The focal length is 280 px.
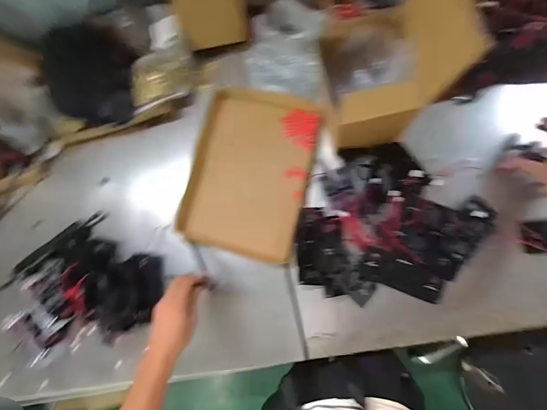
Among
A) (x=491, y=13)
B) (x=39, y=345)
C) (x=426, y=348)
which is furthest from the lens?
(x=426, y=348)

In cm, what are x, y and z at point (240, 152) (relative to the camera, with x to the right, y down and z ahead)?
(-6.5, -10.4, 54.5)

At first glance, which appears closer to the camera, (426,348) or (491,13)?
(491,13)

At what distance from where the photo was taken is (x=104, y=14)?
51.4 cm

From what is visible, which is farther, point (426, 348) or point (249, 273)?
point (426, 348)

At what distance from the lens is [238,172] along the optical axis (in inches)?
21.48

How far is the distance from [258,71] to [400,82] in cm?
28.2

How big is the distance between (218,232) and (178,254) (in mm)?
130

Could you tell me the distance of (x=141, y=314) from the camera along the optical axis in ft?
1.844

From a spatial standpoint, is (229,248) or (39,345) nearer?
(229,248)

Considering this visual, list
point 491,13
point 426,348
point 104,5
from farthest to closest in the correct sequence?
point 426,348
point 104,5
point 491,13

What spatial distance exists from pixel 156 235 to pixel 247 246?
203 millimetres

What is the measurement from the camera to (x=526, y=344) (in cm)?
69.8

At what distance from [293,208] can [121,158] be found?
602 millimetres

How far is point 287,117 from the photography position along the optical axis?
556 mm

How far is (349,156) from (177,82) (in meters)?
0.386

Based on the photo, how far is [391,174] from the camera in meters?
0.490

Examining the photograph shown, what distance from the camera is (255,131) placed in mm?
553

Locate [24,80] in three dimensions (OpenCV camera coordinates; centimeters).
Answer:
(-52.6, -26.3, 58.1)

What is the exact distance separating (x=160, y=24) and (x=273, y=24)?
9.38 inches

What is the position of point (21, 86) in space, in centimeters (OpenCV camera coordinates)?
(-52.8, -24.9, 57.6)

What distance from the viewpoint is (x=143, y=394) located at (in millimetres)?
373

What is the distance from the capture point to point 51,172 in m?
0.688
